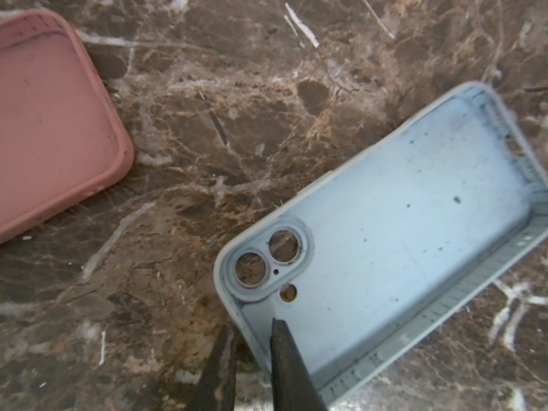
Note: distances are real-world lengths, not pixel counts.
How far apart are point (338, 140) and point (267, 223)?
5.2cm

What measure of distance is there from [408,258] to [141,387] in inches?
5.02

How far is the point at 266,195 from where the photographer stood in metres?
0.107

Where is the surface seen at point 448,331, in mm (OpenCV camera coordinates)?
(82, 56, 117)

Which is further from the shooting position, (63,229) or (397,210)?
(397,210)

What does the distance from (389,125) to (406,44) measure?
0.044m

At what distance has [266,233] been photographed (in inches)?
4.05

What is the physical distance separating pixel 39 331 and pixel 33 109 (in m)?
0.086

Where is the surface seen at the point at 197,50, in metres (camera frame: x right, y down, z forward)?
(-0.037, -0.069, 0.107)

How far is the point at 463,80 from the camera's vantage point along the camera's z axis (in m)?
0.132

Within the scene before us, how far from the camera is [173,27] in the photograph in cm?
10.6

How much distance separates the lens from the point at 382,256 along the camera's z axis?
110 mm

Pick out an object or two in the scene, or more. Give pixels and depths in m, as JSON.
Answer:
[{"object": "pink case", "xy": [8, 135], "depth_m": 0.086}, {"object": "light blue phone case", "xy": [407, 231], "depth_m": 0.114}]

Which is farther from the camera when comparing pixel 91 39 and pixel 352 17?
pixel 352 17

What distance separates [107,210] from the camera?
93mm

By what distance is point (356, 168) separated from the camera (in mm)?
112

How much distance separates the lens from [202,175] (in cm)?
10.2
